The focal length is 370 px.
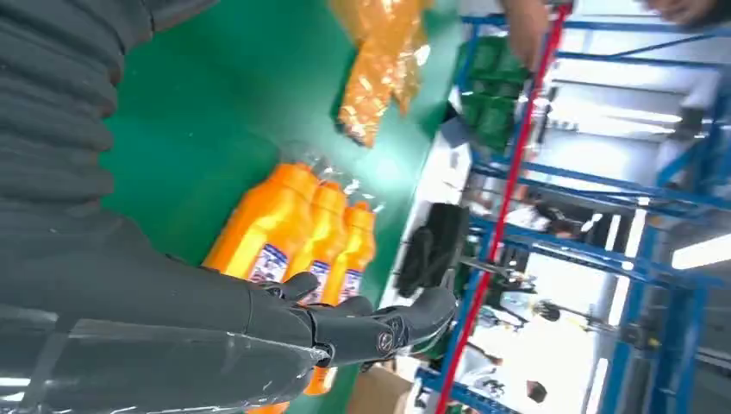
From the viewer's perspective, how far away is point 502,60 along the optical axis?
2346 mm

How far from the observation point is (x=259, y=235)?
0.333 m

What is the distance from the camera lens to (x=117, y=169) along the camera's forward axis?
245 millimetres

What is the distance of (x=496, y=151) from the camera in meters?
2.329

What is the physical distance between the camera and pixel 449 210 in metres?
1.021
